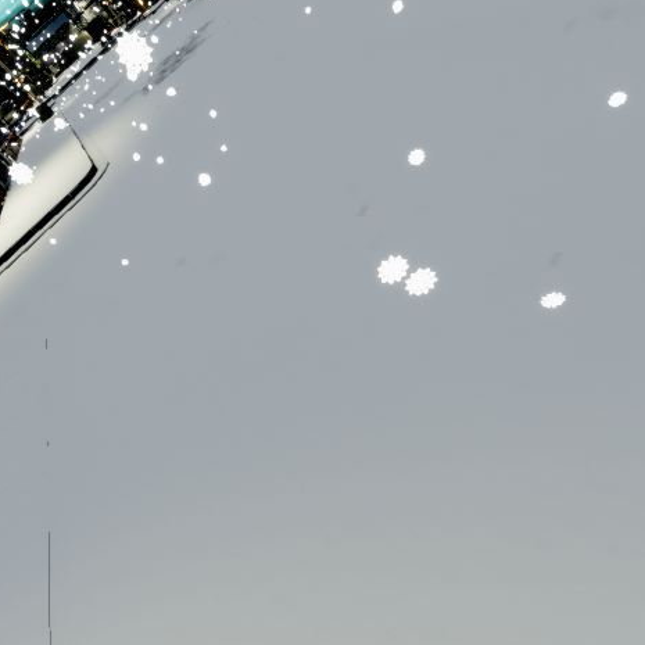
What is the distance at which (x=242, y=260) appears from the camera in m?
5.53

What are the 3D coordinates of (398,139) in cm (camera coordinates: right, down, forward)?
(88, -210, 537)

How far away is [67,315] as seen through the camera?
7.72 metres

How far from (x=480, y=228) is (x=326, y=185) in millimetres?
2447

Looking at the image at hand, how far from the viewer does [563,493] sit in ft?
7.12

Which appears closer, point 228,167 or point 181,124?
point 228,167

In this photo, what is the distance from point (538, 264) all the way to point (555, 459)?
145cm

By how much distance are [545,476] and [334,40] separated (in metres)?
9.36

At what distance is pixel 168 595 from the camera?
9.77 feet

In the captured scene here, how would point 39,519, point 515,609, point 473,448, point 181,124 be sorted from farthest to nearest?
point 181,124
point 39,519
point 473,448
point 515,609

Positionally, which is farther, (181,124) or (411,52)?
(181,124)

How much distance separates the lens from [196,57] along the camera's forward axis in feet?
57.6

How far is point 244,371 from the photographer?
4137mm

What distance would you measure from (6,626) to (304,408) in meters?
3.28

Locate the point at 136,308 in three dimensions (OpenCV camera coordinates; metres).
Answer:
(-2.65, -0.17, 6.34)

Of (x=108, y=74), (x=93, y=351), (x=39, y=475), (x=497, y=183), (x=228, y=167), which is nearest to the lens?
(x=497, y=183)

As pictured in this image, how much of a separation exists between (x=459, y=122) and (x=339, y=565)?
14.6ft

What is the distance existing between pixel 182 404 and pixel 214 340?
0.78 metres

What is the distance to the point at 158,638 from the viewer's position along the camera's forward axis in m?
2.80

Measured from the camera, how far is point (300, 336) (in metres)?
4.03

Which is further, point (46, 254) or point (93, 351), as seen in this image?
point (46, 254)

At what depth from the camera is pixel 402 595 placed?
7.33ft

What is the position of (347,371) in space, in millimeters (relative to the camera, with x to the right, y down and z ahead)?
(196, 394, 3463)
